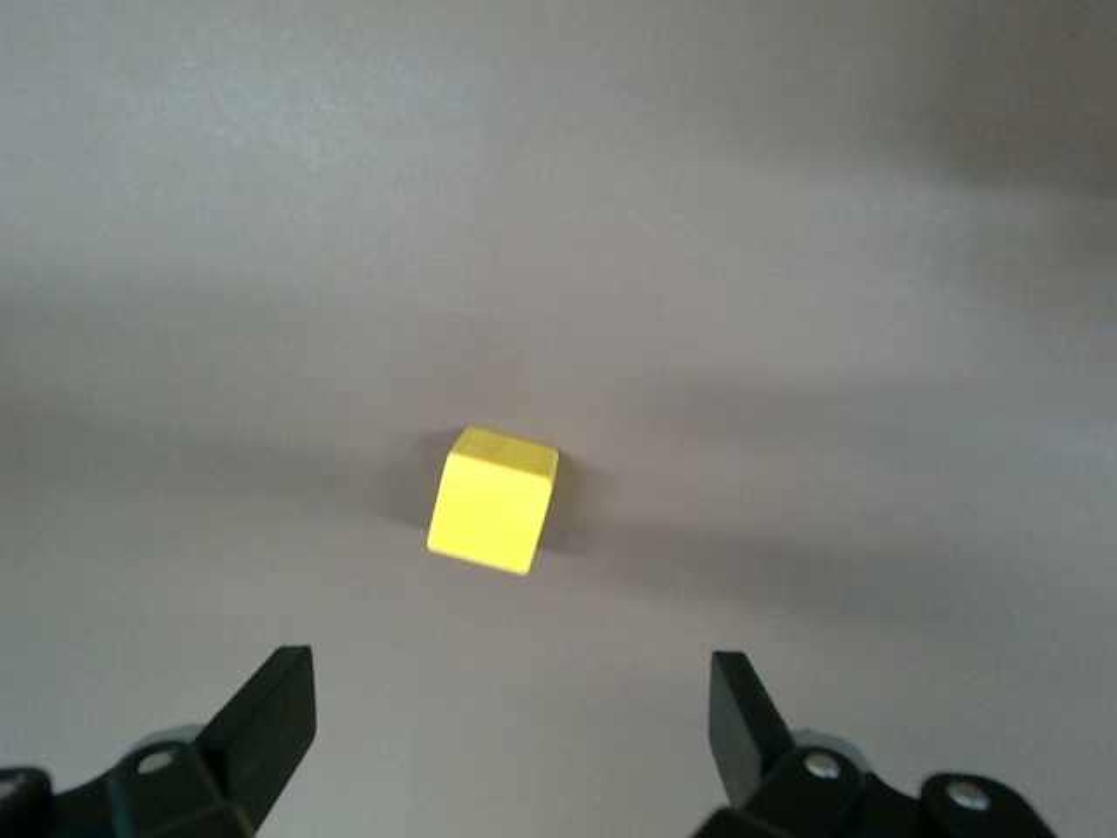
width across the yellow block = 4.9 cm
